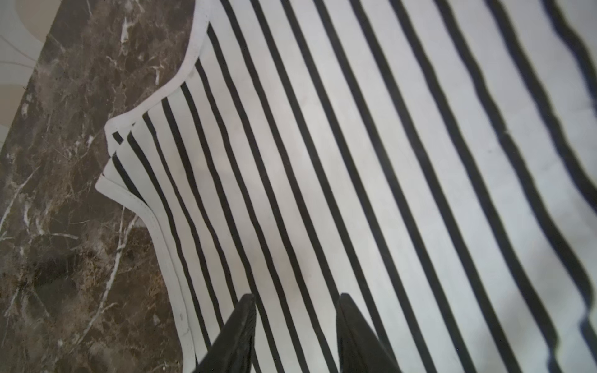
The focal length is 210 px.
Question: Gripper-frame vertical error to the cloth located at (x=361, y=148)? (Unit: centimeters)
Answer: up: 5.1

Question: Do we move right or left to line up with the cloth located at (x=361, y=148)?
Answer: right

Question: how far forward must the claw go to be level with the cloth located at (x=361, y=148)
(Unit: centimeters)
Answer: 5.8

